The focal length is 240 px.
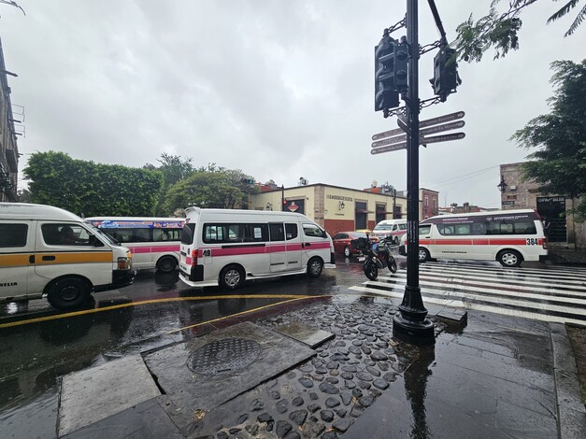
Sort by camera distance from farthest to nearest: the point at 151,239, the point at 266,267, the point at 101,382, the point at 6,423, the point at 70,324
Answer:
the point at 151,239 → the point at 266,267 → the point at 70,324 → the point at 101,382 → the point at 6,423

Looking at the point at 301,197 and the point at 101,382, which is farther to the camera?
the point at 301,197

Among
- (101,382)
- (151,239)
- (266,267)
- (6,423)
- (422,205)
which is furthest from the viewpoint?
(422,205)

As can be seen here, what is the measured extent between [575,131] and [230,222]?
1518 cm

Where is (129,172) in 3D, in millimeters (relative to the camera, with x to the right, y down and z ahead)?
(-11642, -3360, 16969)

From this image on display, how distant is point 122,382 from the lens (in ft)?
8.93

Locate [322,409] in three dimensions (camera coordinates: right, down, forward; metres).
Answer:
(0.29, 1.83, 2.30)

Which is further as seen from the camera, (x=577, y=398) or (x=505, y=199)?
(x=505, y=199)

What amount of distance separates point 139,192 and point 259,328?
17112 mm

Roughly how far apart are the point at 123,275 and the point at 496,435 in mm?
7187

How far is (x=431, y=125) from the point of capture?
4074 mm

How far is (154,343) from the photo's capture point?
12.5ft

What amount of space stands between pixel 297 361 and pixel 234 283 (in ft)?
14.2

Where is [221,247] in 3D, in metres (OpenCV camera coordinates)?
(-2.04, 0.78, 6.76)

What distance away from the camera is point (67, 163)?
1480 centimetres

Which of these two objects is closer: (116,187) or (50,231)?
(50,231)

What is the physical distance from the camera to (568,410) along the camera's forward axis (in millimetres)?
2242

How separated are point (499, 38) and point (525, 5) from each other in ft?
1.11

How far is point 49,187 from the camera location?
14312 millimetres

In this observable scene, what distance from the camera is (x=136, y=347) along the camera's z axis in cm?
367

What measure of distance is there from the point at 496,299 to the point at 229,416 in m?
6.86

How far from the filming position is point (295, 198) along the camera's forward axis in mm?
23953

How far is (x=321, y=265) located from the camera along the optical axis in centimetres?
898
